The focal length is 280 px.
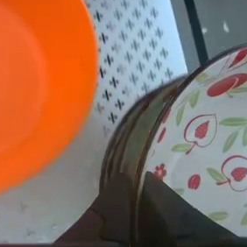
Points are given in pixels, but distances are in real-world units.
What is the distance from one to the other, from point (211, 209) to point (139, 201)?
3.15 inches

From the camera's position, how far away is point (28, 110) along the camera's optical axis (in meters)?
0.166

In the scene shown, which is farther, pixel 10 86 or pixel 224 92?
pixel 10 86

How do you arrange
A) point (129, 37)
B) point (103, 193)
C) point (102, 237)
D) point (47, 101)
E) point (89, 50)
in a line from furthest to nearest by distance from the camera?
point (129, 37), point (47, 101), point (89, 50), point (103, 193), point (102, 237)

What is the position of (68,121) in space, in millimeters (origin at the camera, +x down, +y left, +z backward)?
(-1, 27, -139)

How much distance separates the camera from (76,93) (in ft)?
0.471

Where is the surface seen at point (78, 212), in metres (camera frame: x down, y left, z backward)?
(0.056, 0.029, -0.177)

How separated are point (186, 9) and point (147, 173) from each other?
5.511 feet

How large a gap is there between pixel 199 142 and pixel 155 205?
0.079 meters

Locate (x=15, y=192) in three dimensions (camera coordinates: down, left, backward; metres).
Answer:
(0.040, 0.063, -0.161)

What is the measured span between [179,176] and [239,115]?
4.5 centimetres

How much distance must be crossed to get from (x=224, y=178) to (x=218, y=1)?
71.53 inches

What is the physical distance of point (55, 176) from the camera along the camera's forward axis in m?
0.174

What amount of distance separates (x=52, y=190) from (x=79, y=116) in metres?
0.062

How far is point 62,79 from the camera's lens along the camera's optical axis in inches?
6.12

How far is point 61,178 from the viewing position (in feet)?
0.575

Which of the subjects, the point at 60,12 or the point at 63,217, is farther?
the point at 63,217

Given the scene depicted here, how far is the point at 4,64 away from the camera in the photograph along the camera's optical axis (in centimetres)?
16.7

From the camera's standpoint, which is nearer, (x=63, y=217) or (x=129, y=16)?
(x=63, y=217)

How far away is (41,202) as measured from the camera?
167 millimetres

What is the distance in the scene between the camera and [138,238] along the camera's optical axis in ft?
0.295

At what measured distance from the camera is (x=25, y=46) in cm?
17.1

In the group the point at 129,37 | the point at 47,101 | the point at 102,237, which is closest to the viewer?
the point at 102,237
